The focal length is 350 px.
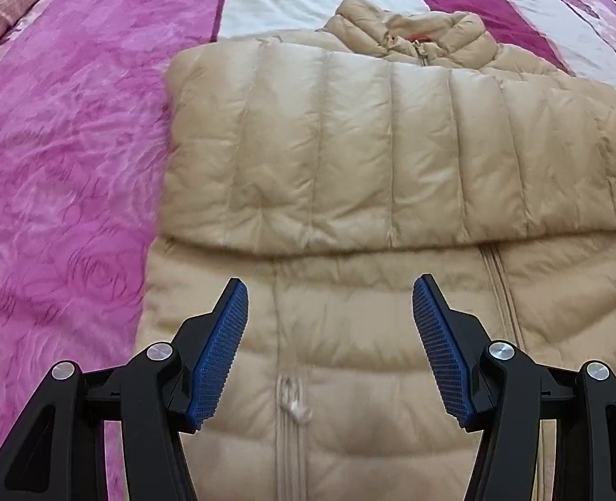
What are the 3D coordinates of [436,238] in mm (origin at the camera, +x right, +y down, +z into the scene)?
(76, -6, 198)

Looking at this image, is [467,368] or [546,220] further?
[546,220]

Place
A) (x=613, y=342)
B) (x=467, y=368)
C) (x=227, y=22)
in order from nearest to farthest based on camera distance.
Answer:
(x=467, y=368)
(x=613, y=342)
(x=227, y=22)

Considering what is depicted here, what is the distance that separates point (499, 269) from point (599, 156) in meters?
0.13

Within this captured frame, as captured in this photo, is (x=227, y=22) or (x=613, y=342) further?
(x=227, y=22)

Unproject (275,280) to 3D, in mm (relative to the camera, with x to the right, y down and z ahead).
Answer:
(-18, 17, 196)

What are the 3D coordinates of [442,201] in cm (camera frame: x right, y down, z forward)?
(8.1, -2.8, 19.8)

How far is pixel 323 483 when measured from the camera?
5.67 inches

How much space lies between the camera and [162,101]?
0.948 feet

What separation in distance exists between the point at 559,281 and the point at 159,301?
0.820 feet

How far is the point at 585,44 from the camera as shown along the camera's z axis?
0.36 m

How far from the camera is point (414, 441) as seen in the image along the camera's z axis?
0.498 feet

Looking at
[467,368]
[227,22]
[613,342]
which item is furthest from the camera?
[227,22]

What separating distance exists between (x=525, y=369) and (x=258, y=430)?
0.432 feet

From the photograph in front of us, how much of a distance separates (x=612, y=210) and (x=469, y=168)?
0.444 feet

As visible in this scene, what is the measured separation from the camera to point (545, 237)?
0.668 feet

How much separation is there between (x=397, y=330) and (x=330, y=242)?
6.2 cm

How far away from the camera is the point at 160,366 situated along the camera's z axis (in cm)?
7.4

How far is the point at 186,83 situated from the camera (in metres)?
0.21

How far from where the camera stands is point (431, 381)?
0.17 metres

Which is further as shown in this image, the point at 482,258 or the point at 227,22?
the point at 227,22

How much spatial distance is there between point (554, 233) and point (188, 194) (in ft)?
0.80

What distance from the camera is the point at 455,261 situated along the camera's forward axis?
201 millimetres
